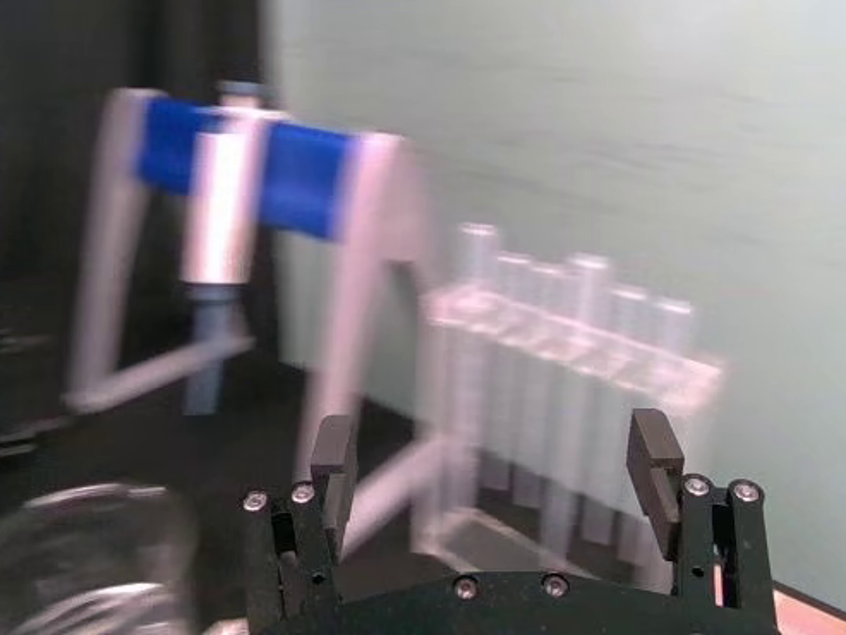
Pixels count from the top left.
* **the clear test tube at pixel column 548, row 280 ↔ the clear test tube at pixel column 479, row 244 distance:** 45 millimeters
